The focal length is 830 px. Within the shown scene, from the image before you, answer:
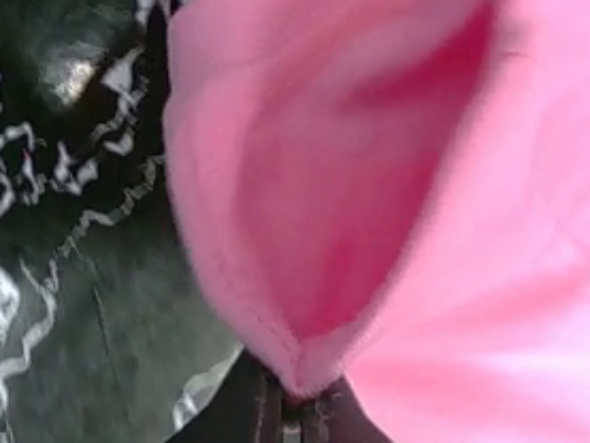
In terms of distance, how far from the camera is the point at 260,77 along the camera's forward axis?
0.590 ft

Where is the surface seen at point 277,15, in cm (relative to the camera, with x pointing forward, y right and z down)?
(17.9, -0.4, -4.4)

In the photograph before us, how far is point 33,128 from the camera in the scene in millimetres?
168

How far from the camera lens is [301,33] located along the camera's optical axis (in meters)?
0.181

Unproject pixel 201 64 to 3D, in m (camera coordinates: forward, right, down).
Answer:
(0.176, -0.020, -0.033)

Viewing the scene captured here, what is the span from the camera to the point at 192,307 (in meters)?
0.195

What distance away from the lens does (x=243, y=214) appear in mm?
174

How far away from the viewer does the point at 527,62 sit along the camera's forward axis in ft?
0.636

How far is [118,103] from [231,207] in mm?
32

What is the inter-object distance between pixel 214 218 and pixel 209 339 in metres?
0.039

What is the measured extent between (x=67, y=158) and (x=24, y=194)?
0.037ft

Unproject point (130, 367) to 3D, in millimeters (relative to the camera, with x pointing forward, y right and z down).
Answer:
(193, -38, 34)

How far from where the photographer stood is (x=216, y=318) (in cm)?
19.9

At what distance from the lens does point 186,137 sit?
17.7cm

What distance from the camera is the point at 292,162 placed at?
7.00 inches
